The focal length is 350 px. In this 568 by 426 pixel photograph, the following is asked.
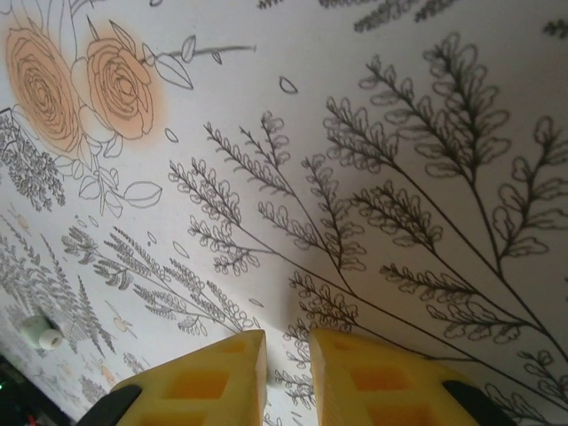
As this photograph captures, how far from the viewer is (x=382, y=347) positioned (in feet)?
0.25

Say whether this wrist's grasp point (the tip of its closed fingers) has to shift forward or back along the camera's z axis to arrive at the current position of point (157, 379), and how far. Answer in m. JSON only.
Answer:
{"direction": "back", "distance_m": 0.028}

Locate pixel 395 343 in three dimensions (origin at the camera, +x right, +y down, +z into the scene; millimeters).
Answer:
(25, 30, 78)

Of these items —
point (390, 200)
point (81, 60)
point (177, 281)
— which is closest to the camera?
point (390, 200)

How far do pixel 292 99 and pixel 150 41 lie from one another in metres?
0.04

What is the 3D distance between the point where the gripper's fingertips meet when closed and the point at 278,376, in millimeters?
23

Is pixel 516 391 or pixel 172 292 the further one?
pixel 172 292

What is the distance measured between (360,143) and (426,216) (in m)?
0.02

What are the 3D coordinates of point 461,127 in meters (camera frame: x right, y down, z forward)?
(0.027, -0.013, 0.053)

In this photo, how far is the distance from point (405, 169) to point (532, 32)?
0.083ft

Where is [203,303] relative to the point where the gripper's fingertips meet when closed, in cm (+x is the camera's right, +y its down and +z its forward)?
(-2.9, -0.6, 2.1)

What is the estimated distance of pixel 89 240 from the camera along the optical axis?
5.56 inches

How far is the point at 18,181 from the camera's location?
0.508 feet

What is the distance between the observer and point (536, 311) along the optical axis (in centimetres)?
5.9

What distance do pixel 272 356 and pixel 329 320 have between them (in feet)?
0.10

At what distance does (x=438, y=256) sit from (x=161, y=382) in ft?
0.19

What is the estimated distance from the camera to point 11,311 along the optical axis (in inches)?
10.68

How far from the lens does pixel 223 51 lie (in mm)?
70

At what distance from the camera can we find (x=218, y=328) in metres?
0.12

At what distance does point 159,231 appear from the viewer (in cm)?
11.0

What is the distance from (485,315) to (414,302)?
13 mm

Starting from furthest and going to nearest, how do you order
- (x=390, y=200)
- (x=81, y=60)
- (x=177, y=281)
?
(x=177, y=281)
(x=81, y=60)
(x=390, y=200)

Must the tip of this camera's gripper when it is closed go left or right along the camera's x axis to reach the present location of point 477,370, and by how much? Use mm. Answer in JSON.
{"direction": "right", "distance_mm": 38}

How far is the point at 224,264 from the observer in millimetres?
99

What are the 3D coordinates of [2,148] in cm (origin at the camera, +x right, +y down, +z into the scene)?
(-12.4, -2.8, 14.9)

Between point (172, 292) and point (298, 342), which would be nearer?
point (298, 342)

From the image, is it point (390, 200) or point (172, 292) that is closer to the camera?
point (390, 200)
